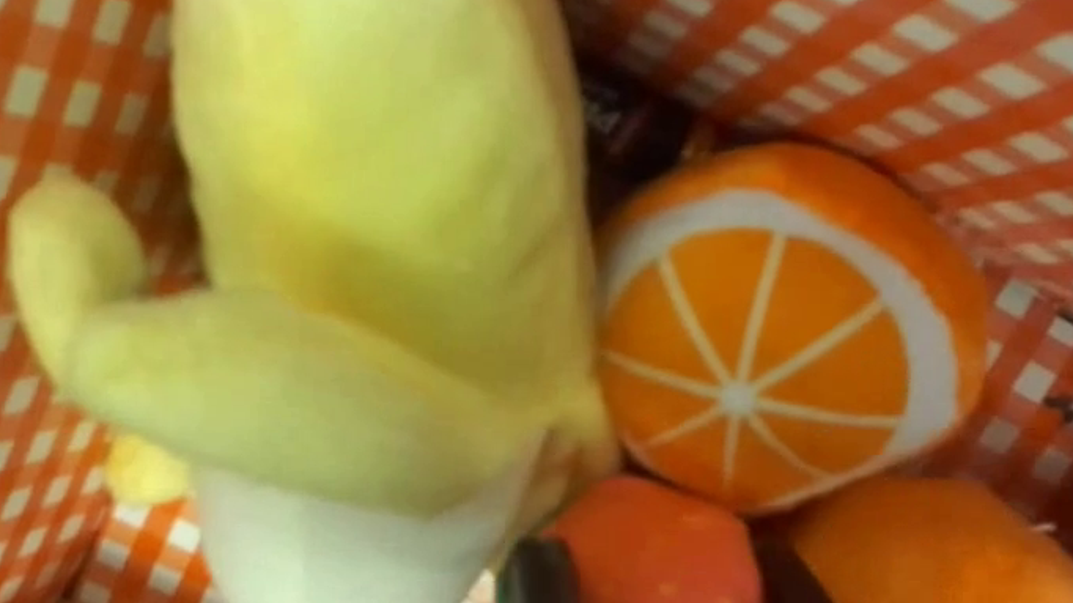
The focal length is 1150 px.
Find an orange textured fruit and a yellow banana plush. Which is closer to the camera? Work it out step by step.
Orange textured fruit: pixel (796, 296), depth: about 14.9 cm
Yellow banana plush: pixel (356, 386), depth: about 12.5 cm
Comparison: 12.5 < 14.9
Answer: yellow banana plush
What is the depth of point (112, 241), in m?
0.132
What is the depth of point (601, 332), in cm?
15.8
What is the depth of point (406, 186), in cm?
12.2
